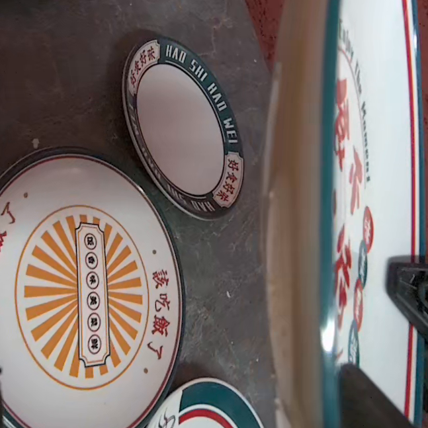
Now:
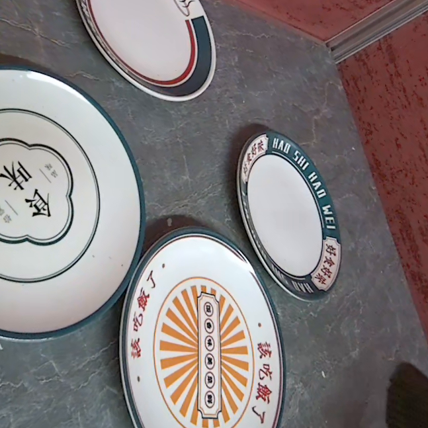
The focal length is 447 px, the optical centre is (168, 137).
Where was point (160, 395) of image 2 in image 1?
[26, 352]
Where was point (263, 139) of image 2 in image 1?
[154, 45]
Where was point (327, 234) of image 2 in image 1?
[228, 149]
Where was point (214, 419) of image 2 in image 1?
[100, 365]
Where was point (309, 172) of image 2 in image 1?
[208, 84]
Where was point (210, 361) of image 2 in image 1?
[93, 301]
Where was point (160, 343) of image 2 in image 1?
[24, 289]
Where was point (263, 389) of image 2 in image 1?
[160, 321]
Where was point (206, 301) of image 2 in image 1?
[86, 233]
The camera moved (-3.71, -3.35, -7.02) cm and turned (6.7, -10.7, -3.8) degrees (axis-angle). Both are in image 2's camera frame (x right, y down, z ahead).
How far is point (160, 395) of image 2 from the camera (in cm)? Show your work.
In image 1: (26, 352)
Lens distortion: small, but non-square pixels can throw off triangulation
Depth ≈ 32.8 cm
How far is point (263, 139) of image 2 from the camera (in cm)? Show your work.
In image 1: (154, 45)
Lens distortion: small, but non-square pixels can throw off triangulation
Depth ≈ 52.2 cm
